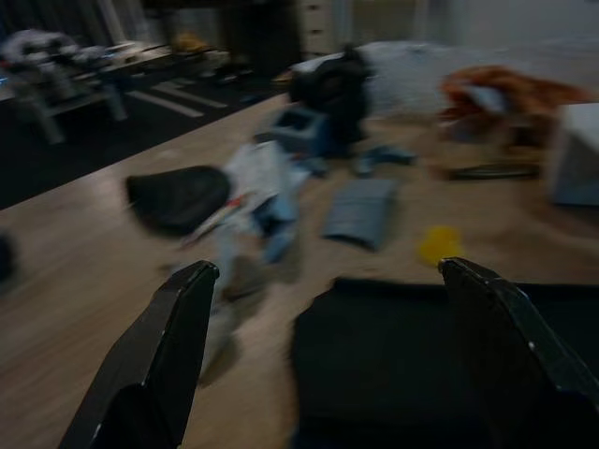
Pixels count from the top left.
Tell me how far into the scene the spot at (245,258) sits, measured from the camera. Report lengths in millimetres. Approximately 309 mm.
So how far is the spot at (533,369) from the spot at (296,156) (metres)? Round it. Roughly 0.37 m in a straight line.
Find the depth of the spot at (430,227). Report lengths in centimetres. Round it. Approximately 32 cm.
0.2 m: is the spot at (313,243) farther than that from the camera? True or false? true
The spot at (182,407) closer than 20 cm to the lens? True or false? true
